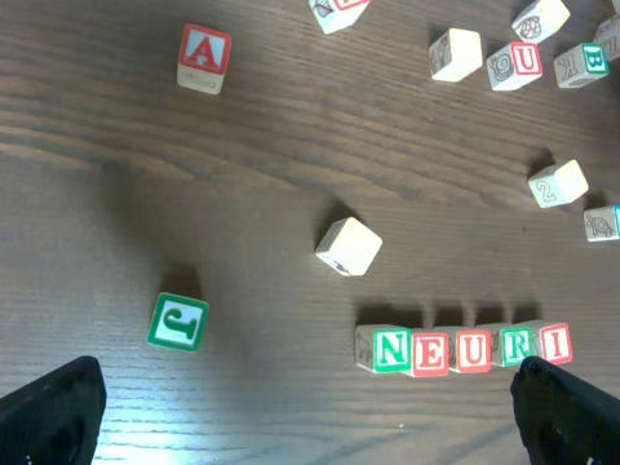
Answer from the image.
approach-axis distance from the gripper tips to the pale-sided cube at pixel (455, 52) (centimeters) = 29.3
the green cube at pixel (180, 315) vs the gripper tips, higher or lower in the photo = higher
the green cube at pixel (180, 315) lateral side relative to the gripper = left
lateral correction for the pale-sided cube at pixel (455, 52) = right
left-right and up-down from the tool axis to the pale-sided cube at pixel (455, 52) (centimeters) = 12.0 to the right, 5.5 up
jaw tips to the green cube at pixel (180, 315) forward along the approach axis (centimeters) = 13.1
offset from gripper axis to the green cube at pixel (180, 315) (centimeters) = 7.3 to the left, 8.1 down
